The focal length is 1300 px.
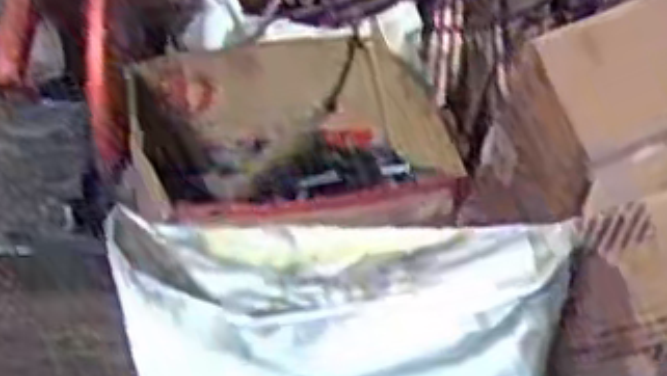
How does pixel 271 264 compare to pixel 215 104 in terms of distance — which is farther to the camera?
pixel 215 104

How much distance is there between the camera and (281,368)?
1.165 m

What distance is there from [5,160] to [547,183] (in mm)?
669

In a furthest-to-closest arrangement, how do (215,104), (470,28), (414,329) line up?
(470,28) → (215,104) → (414,329)

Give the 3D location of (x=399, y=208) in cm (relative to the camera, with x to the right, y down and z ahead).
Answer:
(6.9, 2.2, 135.6)

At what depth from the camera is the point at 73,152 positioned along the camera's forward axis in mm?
1643

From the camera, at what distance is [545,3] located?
86.35 inches

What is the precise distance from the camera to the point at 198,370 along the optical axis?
1.199 metres

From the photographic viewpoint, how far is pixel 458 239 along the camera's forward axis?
121.7cm

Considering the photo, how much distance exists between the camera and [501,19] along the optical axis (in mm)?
2100

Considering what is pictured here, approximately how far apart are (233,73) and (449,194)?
294mm

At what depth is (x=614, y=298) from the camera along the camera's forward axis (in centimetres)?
124.4

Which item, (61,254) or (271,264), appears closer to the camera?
(271,264)

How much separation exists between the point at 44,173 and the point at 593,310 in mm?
740

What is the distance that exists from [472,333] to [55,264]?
671 mm

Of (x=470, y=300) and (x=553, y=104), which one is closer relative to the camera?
(x=470, y=300)

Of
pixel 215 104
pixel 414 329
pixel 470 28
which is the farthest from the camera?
pixel 470 28

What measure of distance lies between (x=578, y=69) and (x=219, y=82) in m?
0.435

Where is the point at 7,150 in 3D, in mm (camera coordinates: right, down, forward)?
(-395, -45, 1634)

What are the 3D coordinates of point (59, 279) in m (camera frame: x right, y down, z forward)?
(-0.340, 0.114, 1.654)

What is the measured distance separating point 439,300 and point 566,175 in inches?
20.00

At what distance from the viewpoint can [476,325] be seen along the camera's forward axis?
3.826 feet

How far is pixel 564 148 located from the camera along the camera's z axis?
161.8 centimetres
